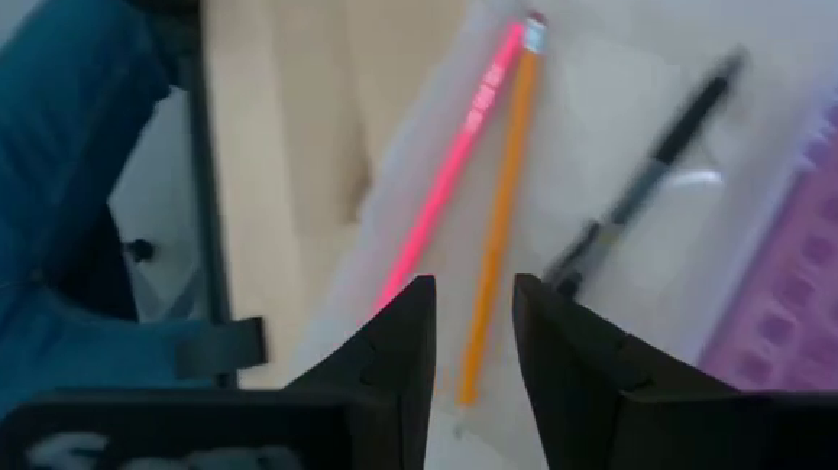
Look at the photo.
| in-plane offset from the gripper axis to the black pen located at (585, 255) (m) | right by 0.054 / down by 0.028 |
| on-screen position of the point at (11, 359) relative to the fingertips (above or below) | below |
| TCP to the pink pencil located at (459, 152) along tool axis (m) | 0.116 |
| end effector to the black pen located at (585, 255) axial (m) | 0.077 |
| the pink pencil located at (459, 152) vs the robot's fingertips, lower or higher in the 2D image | higher |
